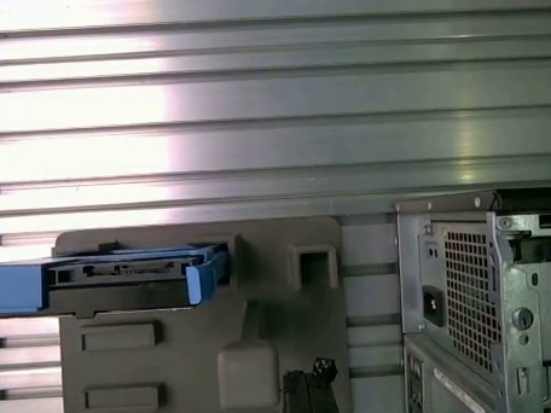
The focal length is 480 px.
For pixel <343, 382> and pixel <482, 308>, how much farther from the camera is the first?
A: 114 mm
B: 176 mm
A

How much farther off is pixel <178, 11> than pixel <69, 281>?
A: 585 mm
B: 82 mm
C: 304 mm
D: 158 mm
D

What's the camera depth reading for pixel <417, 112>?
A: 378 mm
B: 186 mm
A

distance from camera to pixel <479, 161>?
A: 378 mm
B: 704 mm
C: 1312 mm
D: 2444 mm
A

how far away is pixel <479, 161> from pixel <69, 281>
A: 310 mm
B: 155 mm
A

